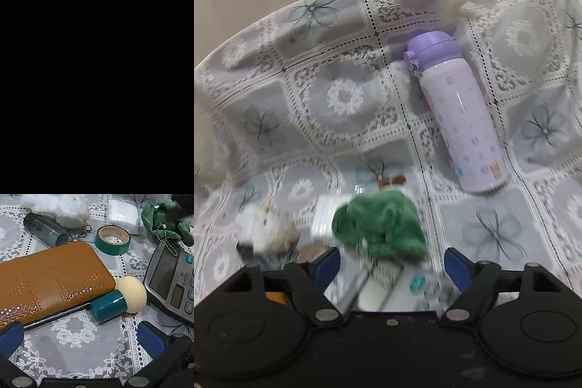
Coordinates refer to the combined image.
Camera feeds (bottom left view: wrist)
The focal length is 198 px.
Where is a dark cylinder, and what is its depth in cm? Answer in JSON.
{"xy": [45, 229], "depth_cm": 24.8}
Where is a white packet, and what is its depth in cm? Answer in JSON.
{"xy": [123, 214], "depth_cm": 27.8}
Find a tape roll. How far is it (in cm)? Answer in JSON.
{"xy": [112, 240], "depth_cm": 25.5}
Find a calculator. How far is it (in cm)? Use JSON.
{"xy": [193, 287], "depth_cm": 20.9}
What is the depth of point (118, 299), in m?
0.18
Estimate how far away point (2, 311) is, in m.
0.17
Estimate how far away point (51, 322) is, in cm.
18.1
